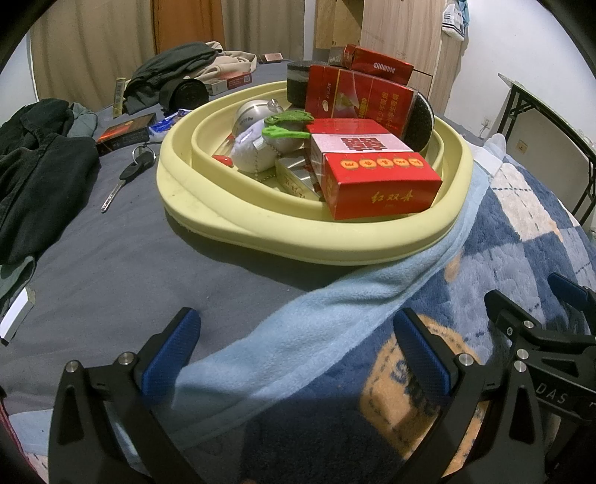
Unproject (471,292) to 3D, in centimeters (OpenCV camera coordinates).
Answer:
(11.1, 3.0, 11.3)

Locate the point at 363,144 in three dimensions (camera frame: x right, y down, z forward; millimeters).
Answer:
(36, -56, 115)

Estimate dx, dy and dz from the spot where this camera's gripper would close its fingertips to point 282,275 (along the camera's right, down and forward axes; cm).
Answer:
(-0.7, -1.9, -1.0)

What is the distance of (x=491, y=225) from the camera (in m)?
0.14

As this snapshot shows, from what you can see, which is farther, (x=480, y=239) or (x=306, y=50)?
(x=306, y=50)

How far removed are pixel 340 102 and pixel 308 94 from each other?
3.1cm

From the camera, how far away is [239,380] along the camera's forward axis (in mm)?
78

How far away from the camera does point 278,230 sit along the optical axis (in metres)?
0.09

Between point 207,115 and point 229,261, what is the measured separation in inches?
6.70

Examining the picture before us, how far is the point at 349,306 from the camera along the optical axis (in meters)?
0.10

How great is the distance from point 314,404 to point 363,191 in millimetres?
92

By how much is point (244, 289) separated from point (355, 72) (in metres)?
0.17

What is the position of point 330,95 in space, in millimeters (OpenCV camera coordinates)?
(27, -122, 158)

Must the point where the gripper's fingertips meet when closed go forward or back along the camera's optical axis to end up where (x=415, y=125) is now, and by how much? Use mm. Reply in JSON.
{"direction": "forward", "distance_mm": 26}

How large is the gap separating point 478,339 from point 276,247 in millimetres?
126

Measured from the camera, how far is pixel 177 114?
23.2 centimetres

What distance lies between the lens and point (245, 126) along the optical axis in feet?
0.52

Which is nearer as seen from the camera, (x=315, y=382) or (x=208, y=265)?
(x=315, y=382)

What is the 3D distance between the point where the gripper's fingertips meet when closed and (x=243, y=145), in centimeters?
10.8

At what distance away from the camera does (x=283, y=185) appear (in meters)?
0.15

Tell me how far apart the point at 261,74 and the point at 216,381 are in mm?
514

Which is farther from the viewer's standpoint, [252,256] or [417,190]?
[252,256]

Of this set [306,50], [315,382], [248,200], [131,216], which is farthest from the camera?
[306,50]

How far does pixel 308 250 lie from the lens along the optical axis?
93mm

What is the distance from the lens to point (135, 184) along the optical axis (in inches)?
6.75

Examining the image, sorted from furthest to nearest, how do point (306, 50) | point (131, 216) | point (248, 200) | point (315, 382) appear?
point (306, 50) > point (131, 216) > point (248, 200) > point (315, 382)

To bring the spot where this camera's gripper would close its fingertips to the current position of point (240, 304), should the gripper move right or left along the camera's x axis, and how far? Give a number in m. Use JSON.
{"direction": "left", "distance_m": 0.028}
